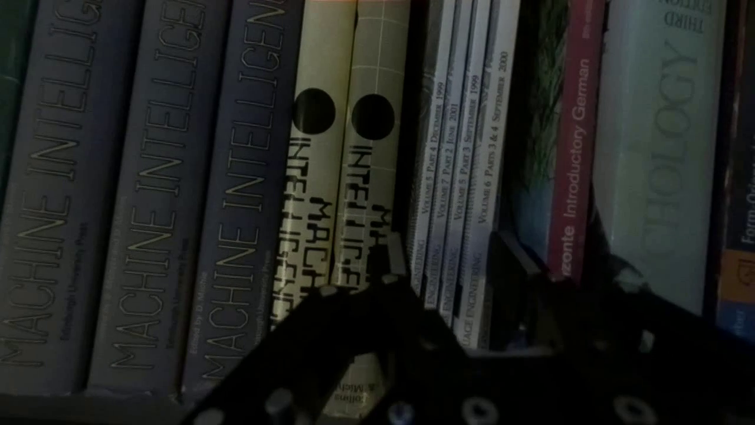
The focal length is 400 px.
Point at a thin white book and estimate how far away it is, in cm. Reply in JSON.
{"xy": [473, 317], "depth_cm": 17.6}
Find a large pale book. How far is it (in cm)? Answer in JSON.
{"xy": [664, 34], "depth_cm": 16.0}
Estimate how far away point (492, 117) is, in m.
0.177
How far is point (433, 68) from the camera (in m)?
0.183
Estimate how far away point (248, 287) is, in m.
0.203
